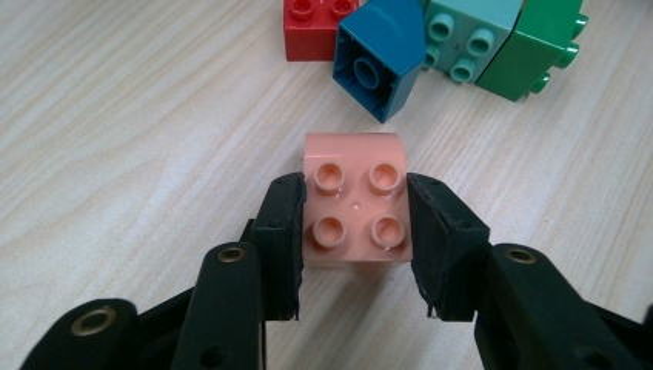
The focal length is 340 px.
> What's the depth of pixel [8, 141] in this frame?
roughly 13.4 cm
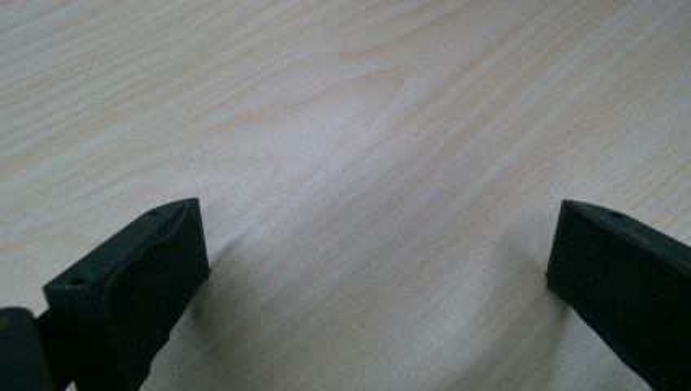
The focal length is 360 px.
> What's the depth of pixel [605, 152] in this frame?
roughly 11.4 cm
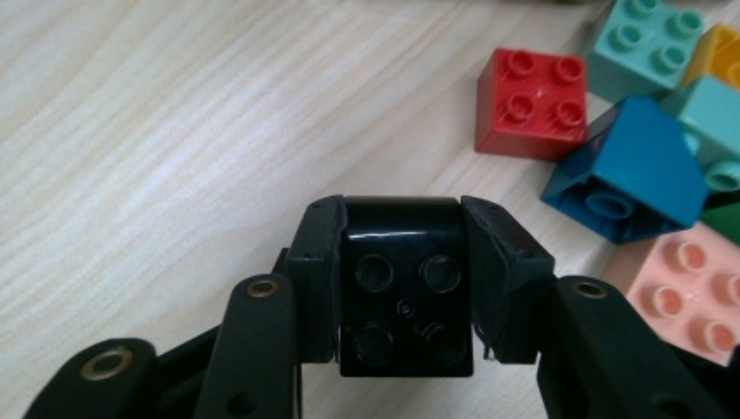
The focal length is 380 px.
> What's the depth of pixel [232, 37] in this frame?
roughly 14.9 cm
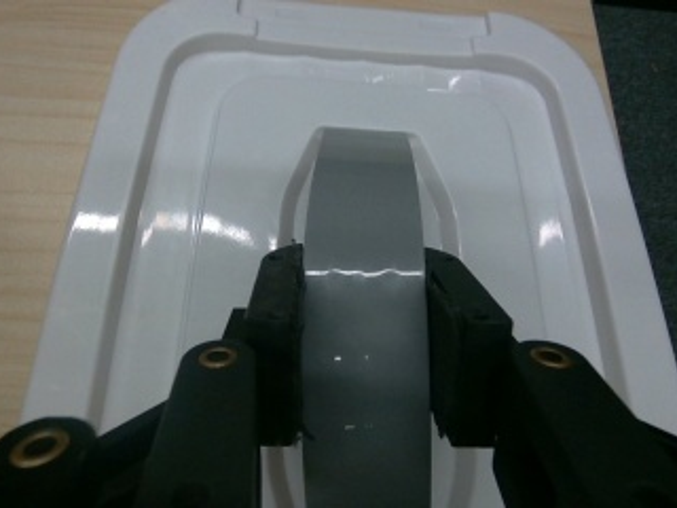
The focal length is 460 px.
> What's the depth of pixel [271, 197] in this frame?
roughly 14.3 cm
